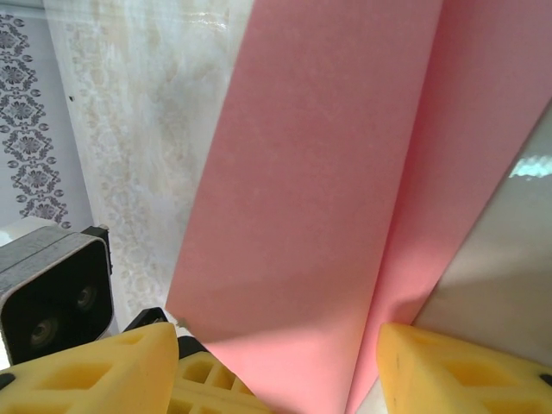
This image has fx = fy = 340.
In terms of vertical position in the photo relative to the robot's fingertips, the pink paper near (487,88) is further up.
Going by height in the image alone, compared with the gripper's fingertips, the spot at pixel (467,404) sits lower.
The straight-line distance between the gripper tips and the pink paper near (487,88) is 7.7 cm.
